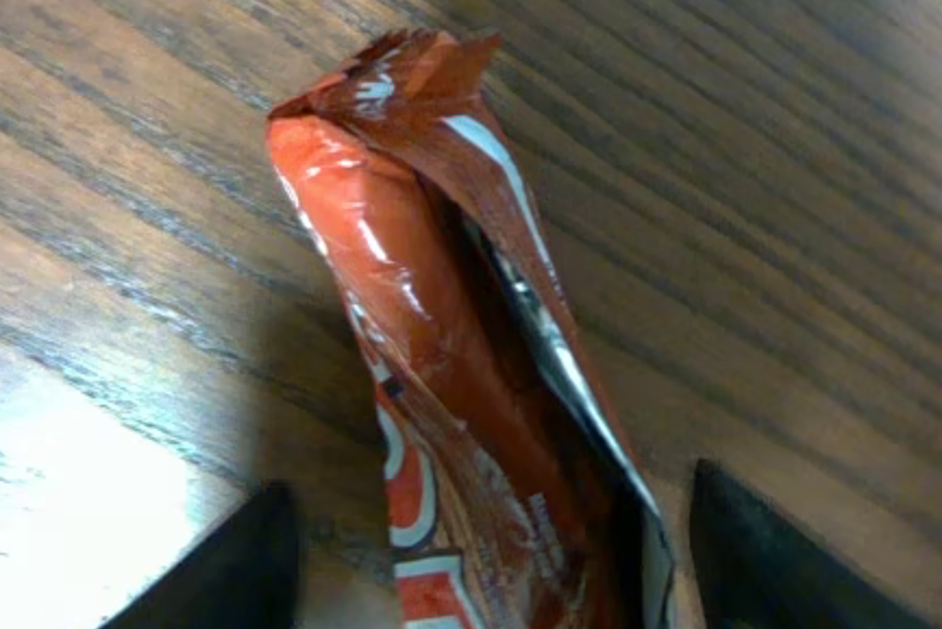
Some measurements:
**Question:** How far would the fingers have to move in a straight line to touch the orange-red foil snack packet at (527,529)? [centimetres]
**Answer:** 2.2

